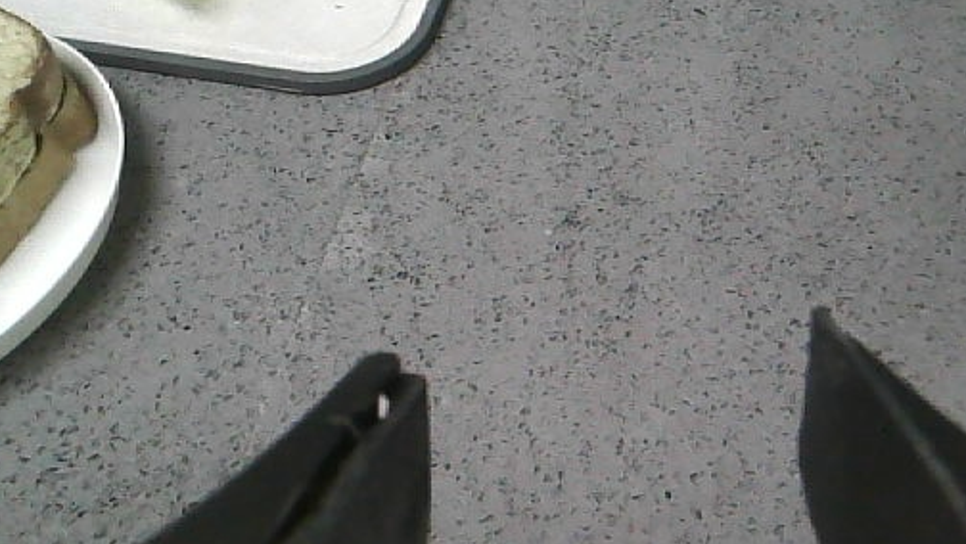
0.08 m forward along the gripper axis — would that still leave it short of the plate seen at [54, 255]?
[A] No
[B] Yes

B

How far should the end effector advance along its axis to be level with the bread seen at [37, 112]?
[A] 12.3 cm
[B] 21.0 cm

B

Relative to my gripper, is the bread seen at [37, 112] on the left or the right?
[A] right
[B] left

B

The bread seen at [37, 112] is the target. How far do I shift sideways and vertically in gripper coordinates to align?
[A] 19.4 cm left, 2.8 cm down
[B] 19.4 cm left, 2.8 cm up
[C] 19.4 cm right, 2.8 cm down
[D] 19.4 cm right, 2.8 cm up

A

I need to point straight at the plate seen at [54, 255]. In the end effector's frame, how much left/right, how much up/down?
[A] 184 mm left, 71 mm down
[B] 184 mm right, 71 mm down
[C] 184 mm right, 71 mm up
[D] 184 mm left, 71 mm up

A

